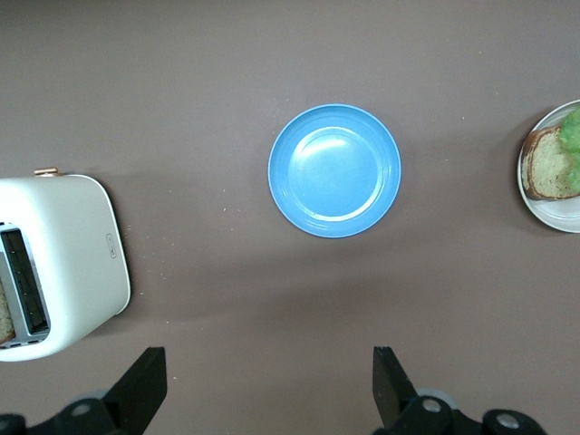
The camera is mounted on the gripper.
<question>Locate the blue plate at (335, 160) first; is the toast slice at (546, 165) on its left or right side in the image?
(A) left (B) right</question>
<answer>(B) right</answer>
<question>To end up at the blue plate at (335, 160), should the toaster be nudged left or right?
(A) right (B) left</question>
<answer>(A) right</answer>
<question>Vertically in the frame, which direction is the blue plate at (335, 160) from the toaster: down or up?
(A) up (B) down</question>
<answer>(A) up</answer>
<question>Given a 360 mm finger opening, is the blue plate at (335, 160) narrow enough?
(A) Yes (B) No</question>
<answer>(A) Yes</answer>
